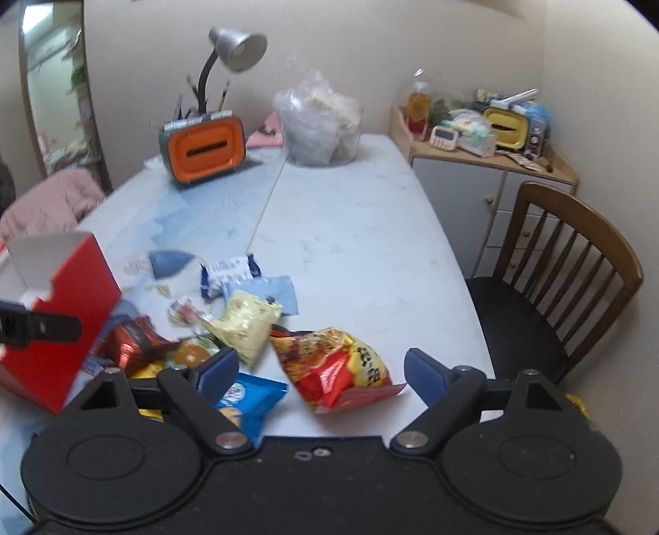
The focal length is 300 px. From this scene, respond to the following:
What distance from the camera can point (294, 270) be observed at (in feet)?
1.360

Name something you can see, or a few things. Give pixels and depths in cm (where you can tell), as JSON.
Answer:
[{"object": "clear plastic bag", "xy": [321, 123]}, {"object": "lamp", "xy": [234, 45], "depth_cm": 59.6}, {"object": "wooden chair", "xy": [568, 263], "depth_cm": 67.2}, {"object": "blue packet", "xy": [247, 399], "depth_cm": 23.5}, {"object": "cabinet", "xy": [473, 164], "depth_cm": 73.5}]

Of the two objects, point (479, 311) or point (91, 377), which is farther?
point (479, 311)

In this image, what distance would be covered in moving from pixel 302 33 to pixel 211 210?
0.747 m

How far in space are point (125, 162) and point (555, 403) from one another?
1.513 meters

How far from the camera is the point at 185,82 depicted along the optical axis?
0.889 meters

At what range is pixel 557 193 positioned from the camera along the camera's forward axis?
0.614 m

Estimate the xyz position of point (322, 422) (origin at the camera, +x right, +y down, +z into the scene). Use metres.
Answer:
(0.000, 0.126, 0.253)

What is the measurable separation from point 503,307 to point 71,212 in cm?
149.2

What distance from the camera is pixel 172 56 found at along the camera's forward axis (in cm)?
81.5

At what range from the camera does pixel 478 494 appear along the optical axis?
1.49 inches

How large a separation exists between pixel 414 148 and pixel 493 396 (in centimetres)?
80.2

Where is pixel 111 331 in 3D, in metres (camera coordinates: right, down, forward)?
(-0.219, 0.053, 0.260)

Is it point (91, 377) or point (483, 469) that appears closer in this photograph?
point (483, 469)

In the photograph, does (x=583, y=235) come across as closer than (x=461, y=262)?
Yes

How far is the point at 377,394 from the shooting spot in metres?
0.236

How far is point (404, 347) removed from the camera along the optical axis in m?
0.314

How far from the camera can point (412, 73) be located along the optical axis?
79.8cm
